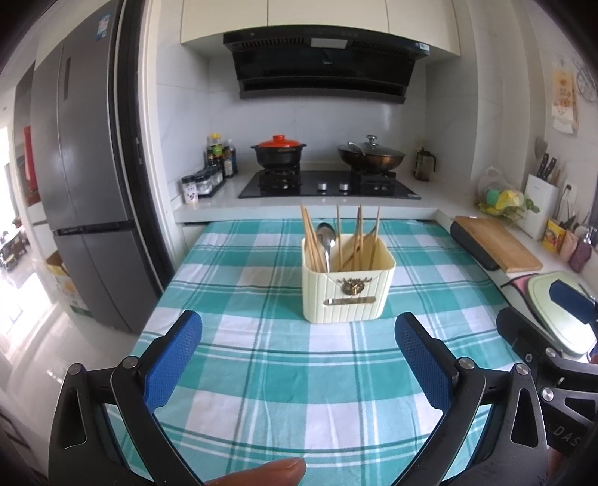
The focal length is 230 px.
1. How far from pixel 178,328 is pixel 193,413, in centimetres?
29.2 centimetres
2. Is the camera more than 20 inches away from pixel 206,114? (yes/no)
yes
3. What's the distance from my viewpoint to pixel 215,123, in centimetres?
112.5 centimetres
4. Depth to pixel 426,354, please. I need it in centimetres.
7.5 centimetres
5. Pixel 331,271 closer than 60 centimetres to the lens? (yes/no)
yes
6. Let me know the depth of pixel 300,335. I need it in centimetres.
40.3 centimetres
